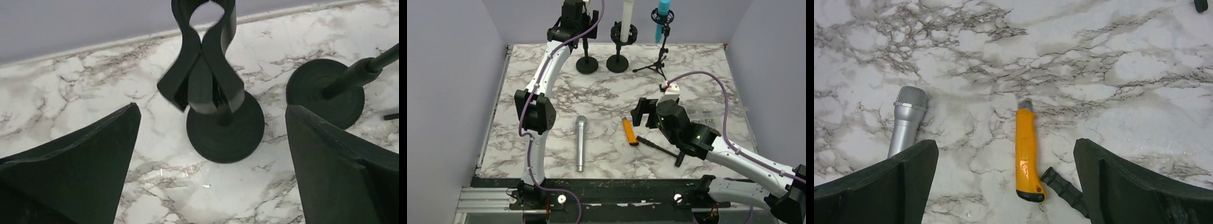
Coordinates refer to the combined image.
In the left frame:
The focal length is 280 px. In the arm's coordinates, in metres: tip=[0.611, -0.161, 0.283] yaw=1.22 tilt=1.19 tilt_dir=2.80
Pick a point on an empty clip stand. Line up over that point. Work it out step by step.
Empty clip stand: pixel (207, 75)
Going straight down, the gripper lands at: (228, 145)
Offset right in the image: about -0.006 m
Offset up in the image: about 0.027 m
Image right, in the arm's axes = (cos(yaw), sin(yaw)) = (cos(1.22), sin(1.22)) = (0.344, 0.939)
Image up, in the arm's axes = (-sin(yaw), cos(yaw)) = (-0.939, 0.344)
Move = offset right * image right + offset up * image up = -0.006 * (0.344, 0.939) + 0.027 * (-0.939, 0.344) = (-0.027, 0.004) m
New position = tip + move = (0.611, -0.161) + (-0.027, 0.004) = (0.584, -0.157) m
Length of the move = sqrt((-0.027)^2 + 0.004^2) = 0.027 m
Lined up before the move (within 0.02 m)? 0.027 >= 0.02, so no
